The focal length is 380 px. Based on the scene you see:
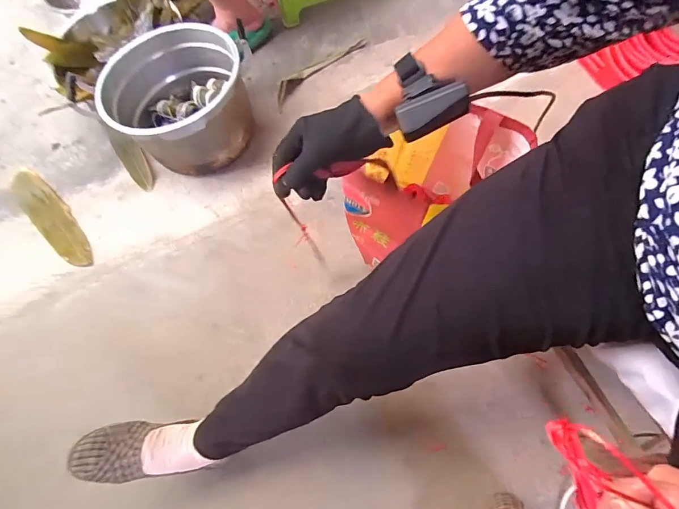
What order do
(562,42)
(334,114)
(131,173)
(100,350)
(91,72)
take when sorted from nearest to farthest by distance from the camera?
(562,42) < (334,114) < (100,350) < (131,173) < (91,72)

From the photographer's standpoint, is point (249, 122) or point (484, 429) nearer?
point (484, 429)

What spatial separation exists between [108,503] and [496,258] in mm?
759

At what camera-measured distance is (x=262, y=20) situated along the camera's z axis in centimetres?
108.6

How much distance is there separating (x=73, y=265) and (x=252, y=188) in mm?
451

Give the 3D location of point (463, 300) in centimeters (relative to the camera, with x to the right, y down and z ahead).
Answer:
(10.8, 4.0, 33.3)

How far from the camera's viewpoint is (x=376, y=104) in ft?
1.300

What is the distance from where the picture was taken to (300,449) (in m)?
0.675

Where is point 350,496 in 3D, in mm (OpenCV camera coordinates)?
(19, 419, 662)

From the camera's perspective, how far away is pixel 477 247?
334mm

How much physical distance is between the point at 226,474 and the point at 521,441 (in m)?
0.513

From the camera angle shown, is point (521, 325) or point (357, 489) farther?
point (357, 489)

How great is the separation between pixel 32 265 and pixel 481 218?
1.031 meters

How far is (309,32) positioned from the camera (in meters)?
1.085

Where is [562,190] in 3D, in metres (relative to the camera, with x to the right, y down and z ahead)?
(0.180, -0.052, 0.309)

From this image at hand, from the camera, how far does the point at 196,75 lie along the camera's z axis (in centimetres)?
99.0

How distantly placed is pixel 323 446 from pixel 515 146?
59.9cm

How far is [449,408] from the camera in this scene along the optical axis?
678 millimetres

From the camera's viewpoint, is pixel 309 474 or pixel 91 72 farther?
pixel 91 72

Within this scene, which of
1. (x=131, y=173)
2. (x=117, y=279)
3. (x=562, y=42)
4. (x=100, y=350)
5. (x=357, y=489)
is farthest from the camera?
(x=131, y=173)

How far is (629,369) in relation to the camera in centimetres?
37.8

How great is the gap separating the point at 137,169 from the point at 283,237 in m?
0.467

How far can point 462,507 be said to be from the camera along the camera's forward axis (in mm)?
641
